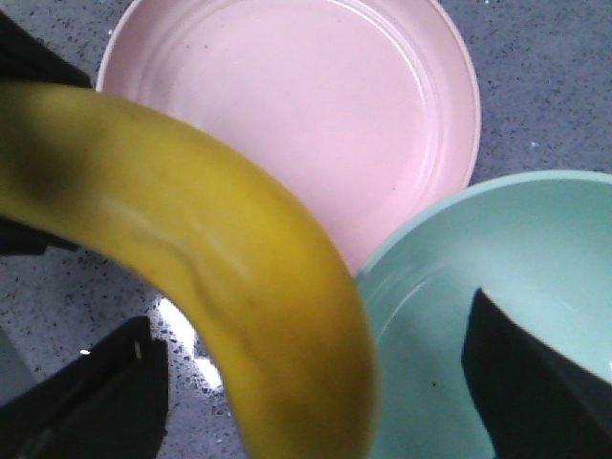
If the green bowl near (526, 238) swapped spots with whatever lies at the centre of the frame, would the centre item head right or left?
Right.
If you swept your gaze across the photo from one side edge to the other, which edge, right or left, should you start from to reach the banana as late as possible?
Right.
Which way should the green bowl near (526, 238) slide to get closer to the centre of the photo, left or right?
Left.
